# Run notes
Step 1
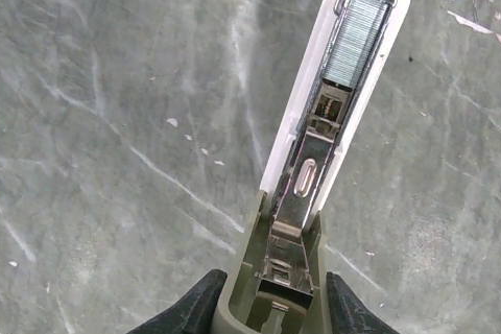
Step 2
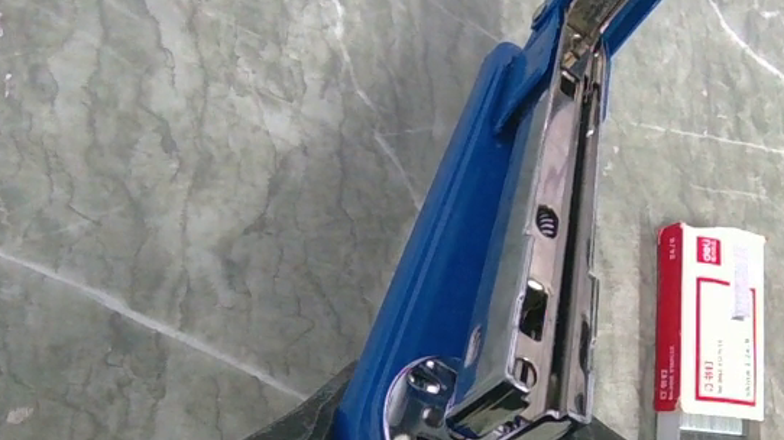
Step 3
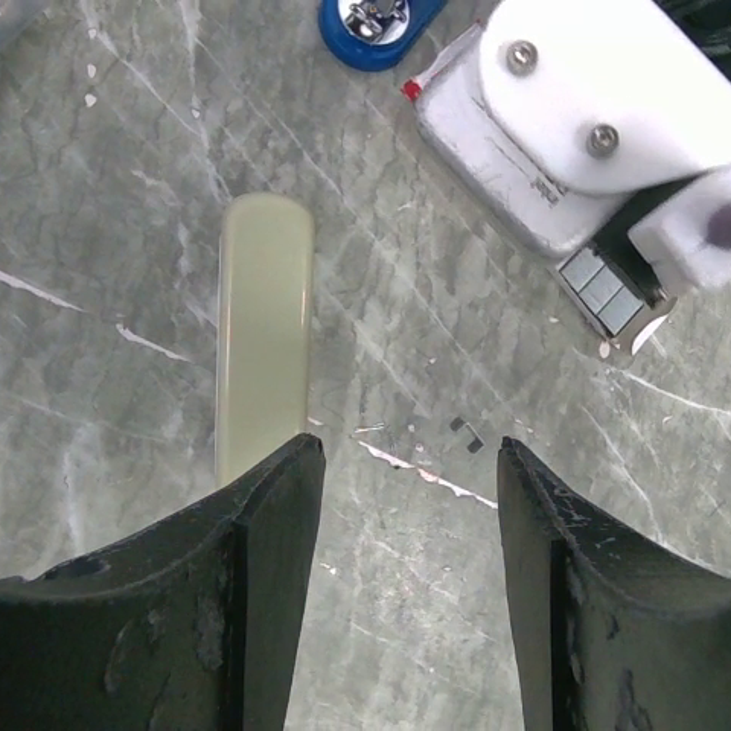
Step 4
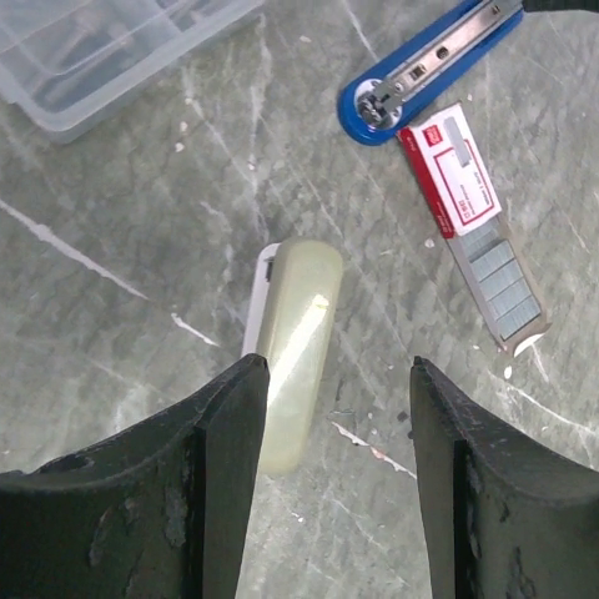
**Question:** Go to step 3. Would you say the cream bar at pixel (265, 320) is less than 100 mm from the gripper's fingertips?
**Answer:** yes

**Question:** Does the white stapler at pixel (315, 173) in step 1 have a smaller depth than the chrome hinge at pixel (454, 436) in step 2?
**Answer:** no

